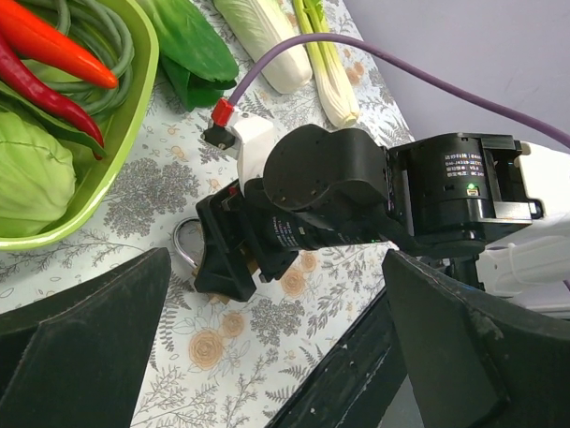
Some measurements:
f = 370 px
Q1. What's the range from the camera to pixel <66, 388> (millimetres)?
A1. I'd say 78 millimetres.

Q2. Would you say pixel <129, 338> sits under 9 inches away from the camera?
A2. yes

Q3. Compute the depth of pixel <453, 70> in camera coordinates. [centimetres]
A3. Roughly 74.3 centimetres.

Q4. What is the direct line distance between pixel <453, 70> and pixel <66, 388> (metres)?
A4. Close to 0.838 metres.

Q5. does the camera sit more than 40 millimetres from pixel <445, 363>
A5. yes

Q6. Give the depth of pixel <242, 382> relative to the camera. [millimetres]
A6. Maybe 406 millimetres.

